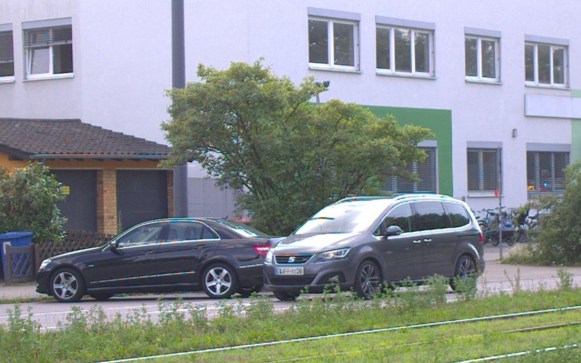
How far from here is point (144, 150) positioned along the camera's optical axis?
1904 inches

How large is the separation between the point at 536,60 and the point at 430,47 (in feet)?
21.6

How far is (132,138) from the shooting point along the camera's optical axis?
50863 mm

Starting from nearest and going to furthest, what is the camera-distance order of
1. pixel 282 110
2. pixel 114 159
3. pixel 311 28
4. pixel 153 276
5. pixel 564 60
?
pixel 153 276, pixel 282 110, pixel 114 159, pixel 311 28, pixel 564 60

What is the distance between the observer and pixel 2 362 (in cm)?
1705

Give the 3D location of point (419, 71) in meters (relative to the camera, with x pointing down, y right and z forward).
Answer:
(-3.48, 4.08, 59.94)

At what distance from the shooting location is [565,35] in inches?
2662

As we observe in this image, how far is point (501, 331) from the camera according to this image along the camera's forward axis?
20977 mm

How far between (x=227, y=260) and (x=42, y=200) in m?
8.32

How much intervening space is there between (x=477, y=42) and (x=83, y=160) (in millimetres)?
19727

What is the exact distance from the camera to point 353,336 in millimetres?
20269

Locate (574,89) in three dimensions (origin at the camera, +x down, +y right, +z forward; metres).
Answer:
(-3.28, 10.20, 68.03)

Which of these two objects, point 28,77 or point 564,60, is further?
point 564,60

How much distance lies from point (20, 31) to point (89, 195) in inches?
507

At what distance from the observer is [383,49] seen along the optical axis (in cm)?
5807

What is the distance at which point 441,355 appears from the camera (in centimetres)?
1800

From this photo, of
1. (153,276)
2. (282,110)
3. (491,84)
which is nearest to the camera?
(153,276)

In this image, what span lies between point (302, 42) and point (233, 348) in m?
36.0

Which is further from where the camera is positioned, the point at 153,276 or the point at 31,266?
the point at 31,266

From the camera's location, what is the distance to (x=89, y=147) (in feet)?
154

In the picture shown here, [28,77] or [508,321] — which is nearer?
[508,321]

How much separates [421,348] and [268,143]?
2004 cm

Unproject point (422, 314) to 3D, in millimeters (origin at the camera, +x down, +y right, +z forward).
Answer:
(1597, 1596, 22641)
